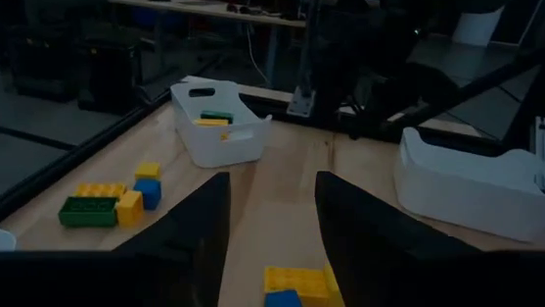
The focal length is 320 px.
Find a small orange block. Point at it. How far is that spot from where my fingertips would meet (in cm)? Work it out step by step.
Where the fingertips would meet: at (276, 189), depth ≈ 11.0 cm
Small orange block: at (130, 203), depth ≈ 38.7 cm
Forward = object depth - fingertip depth = 38.7 - 11.0 = 27.7 cm
Right of the fingertips ≈ -15.2 cm
Down from the fingertips ≈ 6.6 cm
Distance = sqrt(forward^2 + right^2 + down^2) = sqrt(27.7^2 + (-15.2)^2 + 6.6^2) = 32.3 cm
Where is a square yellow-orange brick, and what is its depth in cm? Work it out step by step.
Position in the image: (304, 281)
Edge pixels: (265, 285), (326, 289)
Apparent size = sqrt((326 - 265)^2 + (289 - 285)^2) = 61 px
True size ≈ 6.2 cm
Distance from the camera = focal length * true size / apparent size = 320 * 6.2 / 61 = 32.5 cm
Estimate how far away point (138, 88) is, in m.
0.692
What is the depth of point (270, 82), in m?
3.085
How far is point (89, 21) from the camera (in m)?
3.344
